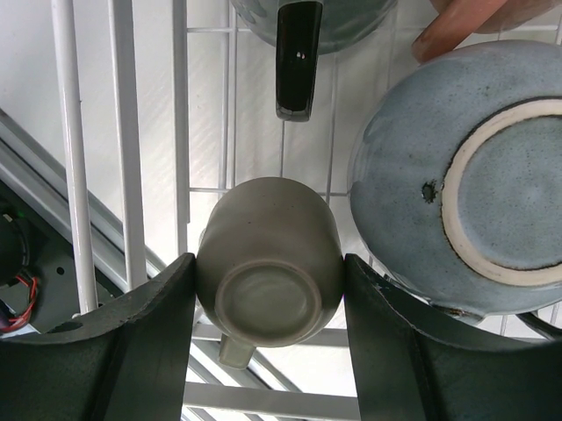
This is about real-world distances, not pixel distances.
The Euclidean distance from the spot at [67, 25] to the spot at [254, 163] measures 6 in.
In this image, the depth of the spot at [248, 92] is roughly 9 in.
A straight line from the spot at [248, 92] to the spot at [38, 85] would be 6 in long.
